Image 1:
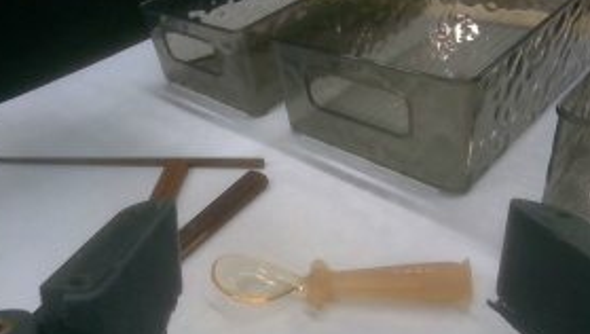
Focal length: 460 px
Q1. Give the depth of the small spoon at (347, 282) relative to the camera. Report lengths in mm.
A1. Close to 229 millimetres.

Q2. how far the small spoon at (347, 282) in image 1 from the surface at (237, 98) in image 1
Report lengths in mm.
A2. Just about 216 millimetres.

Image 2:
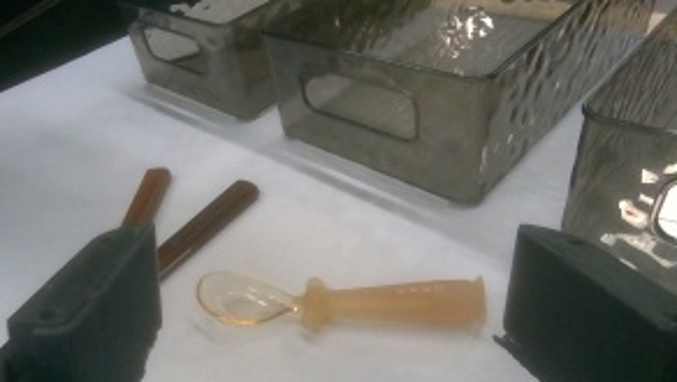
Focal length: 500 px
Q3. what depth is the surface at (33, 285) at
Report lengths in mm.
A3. Maybe 268 millimetres.

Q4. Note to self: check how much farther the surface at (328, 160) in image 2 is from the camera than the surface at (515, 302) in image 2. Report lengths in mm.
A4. Roughly 232 millimetres.

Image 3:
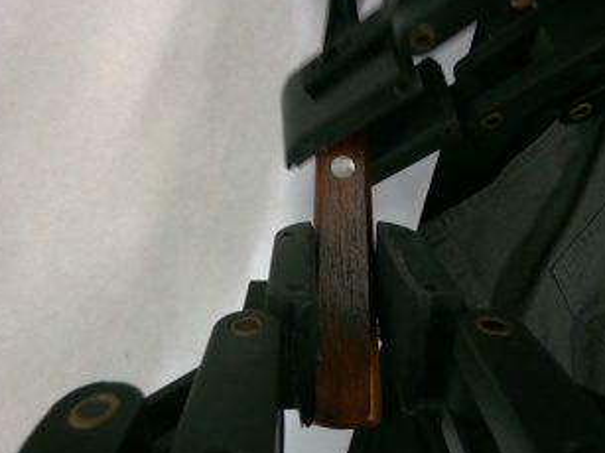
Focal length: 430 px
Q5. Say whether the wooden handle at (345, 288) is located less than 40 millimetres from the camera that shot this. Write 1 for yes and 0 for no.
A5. 0

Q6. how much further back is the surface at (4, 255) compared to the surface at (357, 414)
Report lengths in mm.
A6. I'd say 56 millimetres.

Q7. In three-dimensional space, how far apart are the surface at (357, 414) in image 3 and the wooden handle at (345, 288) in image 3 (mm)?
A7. About 25 millimetres.

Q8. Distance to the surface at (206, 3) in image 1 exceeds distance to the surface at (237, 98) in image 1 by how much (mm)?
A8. Roughly 87 millimetres.

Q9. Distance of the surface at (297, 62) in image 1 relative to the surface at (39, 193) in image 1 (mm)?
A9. Estimated: 224 millimetres.

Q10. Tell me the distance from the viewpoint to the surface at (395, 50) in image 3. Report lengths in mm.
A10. 97 millimetres from the camera.

